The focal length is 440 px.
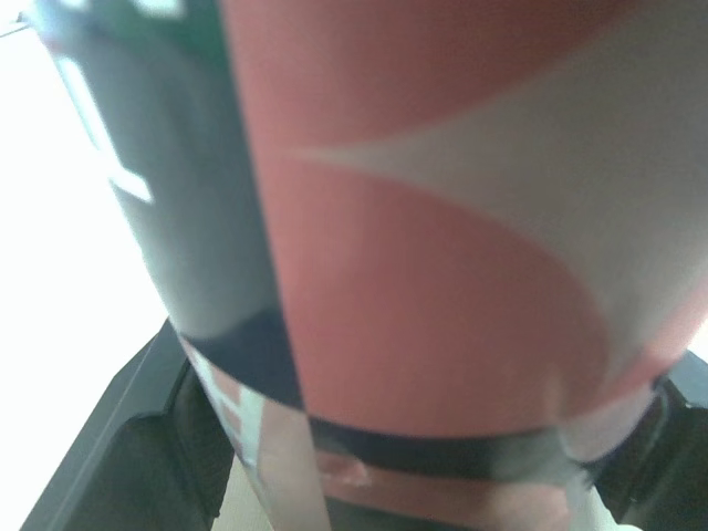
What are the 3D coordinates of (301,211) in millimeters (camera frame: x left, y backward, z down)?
(5, -43, -5)

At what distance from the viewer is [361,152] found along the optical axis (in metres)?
0.040

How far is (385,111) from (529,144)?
13mm

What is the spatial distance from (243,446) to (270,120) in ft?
0.145

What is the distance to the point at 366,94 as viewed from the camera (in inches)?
1.48

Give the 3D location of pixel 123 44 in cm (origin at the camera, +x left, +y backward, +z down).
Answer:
(2.1, -4.0, -2.0)

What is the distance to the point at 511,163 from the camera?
0.130ft

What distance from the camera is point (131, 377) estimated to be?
6.2 centimetres

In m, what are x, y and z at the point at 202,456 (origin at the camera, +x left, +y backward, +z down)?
(0.023, -0.065, 0.029)

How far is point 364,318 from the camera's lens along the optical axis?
0.048m

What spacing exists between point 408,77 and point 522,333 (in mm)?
29

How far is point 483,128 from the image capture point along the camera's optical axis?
38 mm

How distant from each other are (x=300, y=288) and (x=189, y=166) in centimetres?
1.7

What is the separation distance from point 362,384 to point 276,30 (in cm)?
3.8

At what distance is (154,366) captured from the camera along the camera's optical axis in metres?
0.062

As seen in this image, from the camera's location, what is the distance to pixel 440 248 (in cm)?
4.3

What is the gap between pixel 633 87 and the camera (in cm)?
3.7
